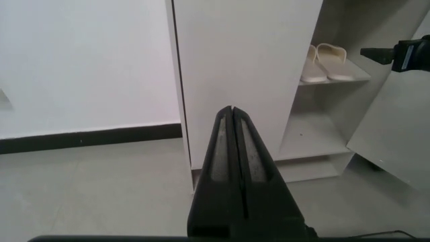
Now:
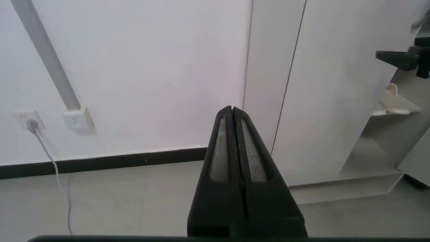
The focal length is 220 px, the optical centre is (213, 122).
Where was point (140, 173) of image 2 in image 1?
[72, 155]
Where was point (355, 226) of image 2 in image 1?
hidden
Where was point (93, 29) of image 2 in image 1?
out of view
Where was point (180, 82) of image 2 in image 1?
[97, 46]
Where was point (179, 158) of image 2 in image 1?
[116, 138]
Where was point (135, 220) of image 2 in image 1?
[54, 205]
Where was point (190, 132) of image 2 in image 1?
[123, 107]
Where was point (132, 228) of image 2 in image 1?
[48, 214]
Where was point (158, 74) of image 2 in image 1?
[68, 37]
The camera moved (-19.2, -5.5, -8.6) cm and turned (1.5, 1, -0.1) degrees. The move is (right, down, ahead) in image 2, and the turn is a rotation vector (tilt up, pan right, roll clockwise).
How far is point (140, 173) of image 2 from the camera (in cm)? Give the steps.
Same point in image 1: (72, 155)
Lens distortion: small
Corrected for the turn = (72, 155) rotated by (-1.5, -1, 0.1) degrees = (66, 161)
Shift in x = 66 - 140 = -74 px
Pixels from centre = 66 - 213 = -147 px
Depth = (focal length × move right - pixels from centre × move ahead) / shift = (220 × (-19.2) - (-147) × (-8.6)) / (-74) = (-4224 - 1264.2) / (-74) = -5488.2 / (-74) = 74.2 cm
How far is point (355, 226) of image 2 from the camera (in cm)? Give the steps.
Same point in image 1: hidden, so can't triangulate
Depth by eye ≈ 63.6 cm
